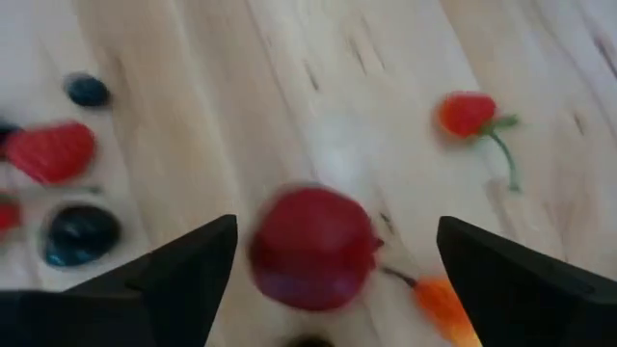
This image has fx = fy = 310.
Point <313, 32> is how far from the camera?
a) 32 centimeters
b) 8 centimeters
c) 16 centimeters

c

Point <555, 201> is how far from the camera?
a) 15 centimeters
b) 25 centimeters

a

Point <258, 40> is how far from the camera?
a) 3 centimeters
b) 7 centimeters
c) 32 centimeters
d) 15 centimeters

d

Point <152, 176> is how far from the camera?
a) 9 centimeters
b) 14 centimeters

b

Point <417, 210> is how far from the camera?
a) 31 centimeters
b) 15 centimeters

b

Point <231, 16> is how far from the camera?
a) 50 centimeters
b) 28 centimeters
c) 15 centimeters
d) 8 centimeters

c

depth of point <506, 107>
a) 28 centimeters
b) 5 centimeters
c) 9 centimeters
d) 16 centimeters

d

